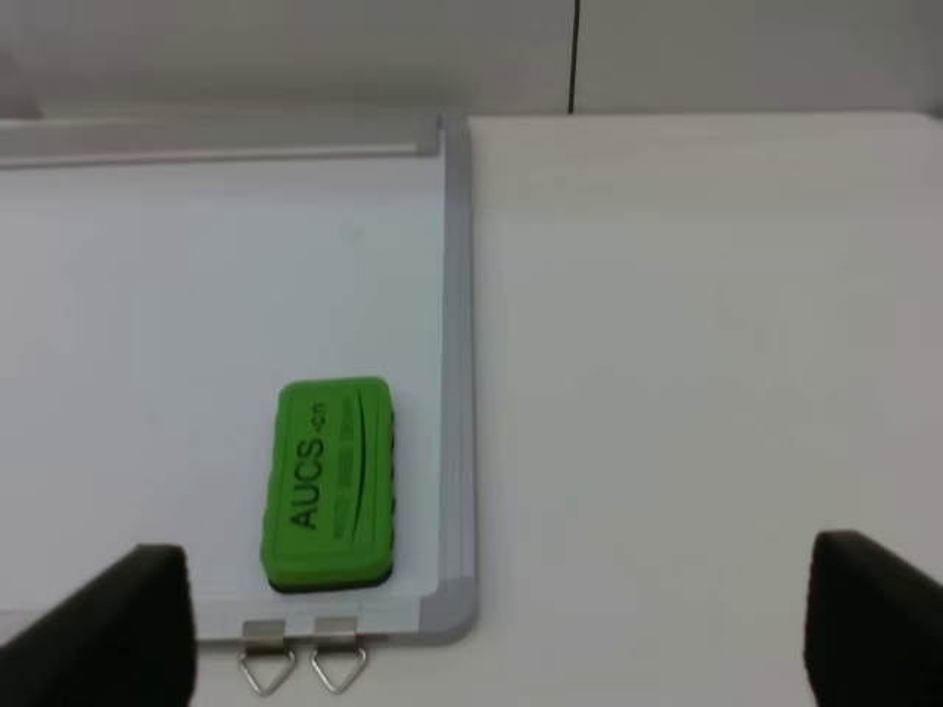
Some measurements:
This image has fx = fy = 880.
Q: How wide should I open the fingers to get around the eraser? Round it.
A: approximately 6 centimeters
